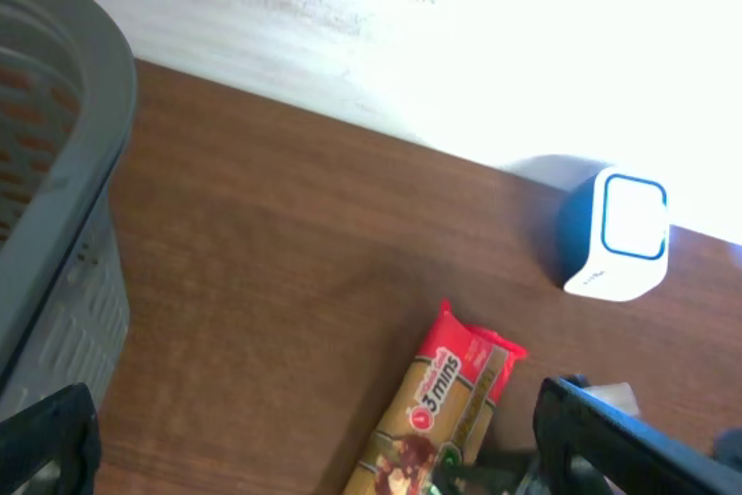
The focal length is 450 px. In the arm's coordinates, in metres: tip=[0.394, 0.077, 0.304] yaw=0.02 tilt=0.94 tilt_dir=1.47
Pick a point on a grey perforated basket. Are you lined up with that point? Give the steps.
Grey perforated basket: pixel (7, 87)
Going straight down, the gripper lands at: (252, 459)
Offset right in the picture ≈ -0.149 m
Offset up in the picture ≈ 0.163 m
Picture right, in the arm's axes = (cos(yaw), sin(yaw)) = (cos(0.02), sin(0.02)) = (1.000, 0.020)
Picture up, in the arm's axes = (-sin(yaw), cos(yaw)) = (-0.020, 1.000)
Move = offset right × picture right + offset up × picture up = -0.149 × (1.000, 0.020) + 0.163 × (-0.020, 1.000) = (-0.152, 0.160) m
New position = tip + move = (0.394, 0.077) + (-0.152, 0.160) = (0.242, 0.237) m
Length of the move = √((-0.152)² + 0.160²) = 0.221 m
Lined up (within 0.02 m)? 0.221 ≥ 0.02, so no
